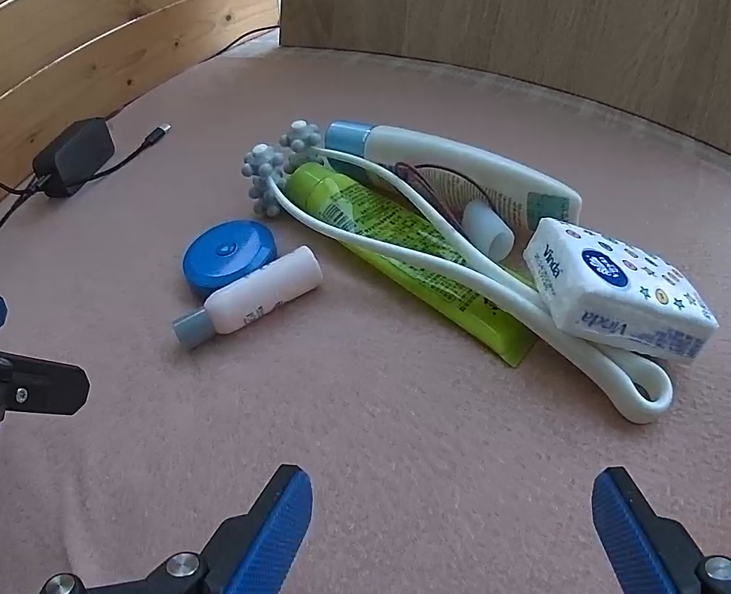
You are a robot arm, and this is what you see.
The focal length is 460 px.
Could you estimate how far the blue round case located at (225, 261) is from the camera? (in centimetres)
22.1
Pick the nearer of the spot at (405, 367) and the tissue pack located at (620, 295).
tissue pack located at (620, 295)
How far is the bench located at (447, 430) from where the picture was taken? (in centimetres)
16.6
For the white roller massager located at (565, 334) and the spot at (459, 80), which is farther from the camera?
spot at (459, 80)
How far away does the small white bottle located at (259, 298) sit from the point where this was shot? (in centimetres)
20.0
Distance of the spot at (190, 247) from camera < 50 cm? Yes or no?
yes
